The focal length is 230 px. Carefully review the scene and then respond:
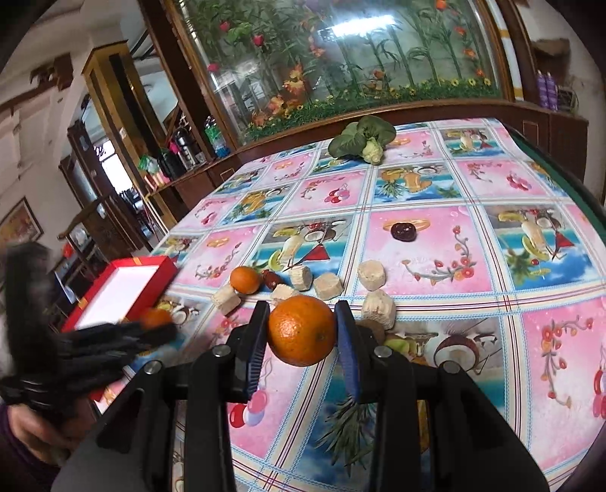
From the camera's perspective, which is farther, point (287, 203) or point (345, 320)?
point (287, 203)

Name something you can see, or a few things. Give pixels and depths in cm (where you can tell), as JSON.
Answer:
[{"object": "table among beige chunks", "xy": [346, 300]}, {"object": "leafy green vegetable", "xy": [360, 138], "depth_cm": 38.8}, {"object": "red box", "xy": [167, 271], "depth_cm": 32.4}]

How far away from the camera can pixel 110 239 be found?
96.7 cm

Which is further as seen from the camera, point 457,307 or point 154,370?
point 457,307

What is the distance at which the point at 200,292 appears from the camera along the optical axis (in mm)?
281

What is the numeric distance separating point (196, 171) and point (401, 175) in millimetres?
1532

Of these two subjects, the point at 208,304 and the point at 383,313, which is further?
the point at 208,304

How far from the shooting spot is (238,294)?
0.817 ft

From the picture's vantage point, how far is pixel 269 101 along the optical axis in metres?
1.22

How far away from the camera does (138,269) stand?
15.49 inches

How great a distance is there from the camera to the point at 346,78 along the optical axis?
1028 millimetres

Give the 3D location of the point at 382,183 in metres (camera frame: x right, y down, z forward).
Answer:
(0.125, -0.100, 0.330)

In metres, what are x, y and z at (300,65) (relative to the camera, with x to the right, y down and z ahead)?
(0.003, -1.044, 1.018)

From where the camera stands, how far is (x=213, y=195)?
588mm

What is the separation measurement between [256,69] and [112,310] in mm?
1449

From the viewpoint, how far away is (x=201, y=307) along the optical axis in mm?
255

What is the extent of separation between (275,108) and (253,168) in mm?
844

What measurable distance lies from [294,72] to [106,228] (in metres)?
1.38
